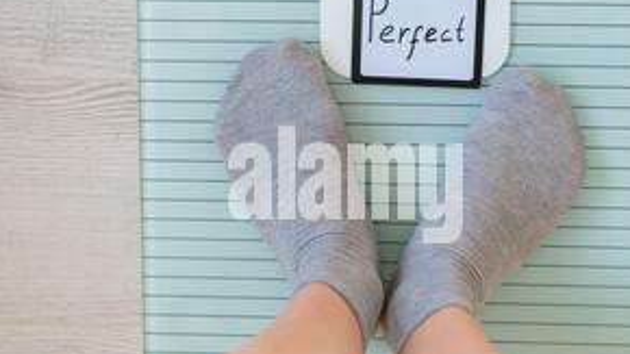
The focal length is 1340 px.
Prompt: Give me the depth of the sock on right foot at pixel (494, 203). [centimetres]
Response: Along the camera's viewing axis, the sock on right foot at pixel (494, 203) is 82.9 centimetres out.

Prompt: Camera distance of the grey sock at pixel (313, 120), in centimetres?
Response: The depth of the grey sock at pixel (313, 120) is 81.3 centimetres.

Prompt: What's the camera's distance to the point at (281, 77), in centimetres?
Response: The point at (281, 77) has a depth from the camera of 80.1 centimetres.

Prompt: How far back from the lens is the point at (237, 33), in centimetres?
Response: From where the picture was taken, the point at (237, 33) is about 80.5 centimetres away.

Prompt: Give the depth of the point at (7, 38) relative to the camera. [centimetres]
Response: The point at (7, 38) appears at a camera distance of 82.3 centimetres.

